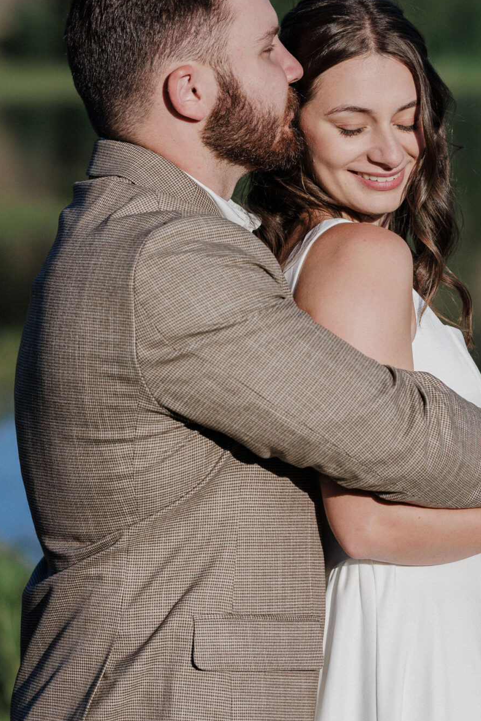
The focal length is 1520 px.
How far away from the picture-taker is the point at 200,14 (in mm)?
2176

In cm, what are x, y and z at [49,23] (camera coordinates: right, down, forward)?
(-804, -1419, 6376)

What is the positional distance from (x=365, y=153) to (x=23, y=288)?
647 inches

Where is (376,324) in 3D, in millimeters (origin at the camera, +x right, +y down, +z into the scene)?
(200, -54, 2228)

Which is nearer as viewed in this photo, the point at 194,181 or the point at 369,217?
the point at 194,181

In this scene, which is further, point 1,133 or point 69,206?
point 1,133

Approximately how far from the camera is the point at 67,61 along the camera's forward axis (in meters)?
2.21

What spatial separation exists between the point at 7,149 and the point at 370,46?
36633 millimetres

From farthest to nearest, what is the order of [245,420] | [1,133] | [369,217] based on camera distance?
[1,133], [369,217], [245,420]

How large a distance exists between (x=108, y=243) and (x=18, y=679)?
2.26ft

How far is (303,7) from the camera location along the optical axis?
2654 mm

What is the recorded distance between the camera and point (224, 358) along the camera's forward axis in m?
2.00

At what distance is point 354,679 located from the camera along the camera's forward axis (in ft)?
7.46

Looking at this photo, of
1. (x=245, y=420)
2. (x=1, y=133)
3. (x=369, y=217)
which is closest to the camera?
(x=245, y=420)

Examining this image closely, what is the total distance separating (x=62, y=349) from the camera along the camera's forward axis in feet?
6.84

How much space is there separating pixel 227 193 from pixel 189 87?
0.21 metres

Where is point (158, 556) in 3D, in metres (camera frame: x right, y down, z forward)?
(-0.11, 0.27, 2.09)

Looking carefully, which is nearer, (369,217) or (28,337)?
(28,337)

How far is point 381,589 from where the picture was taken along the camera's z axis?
2.31m

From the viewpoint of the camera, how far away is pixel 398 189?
268 cm

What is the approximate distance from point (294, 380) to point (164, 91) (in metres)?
0.49

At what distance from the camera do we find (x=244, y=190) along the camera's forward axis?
113 inches

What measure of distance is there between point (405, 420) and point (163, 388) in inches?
13.0
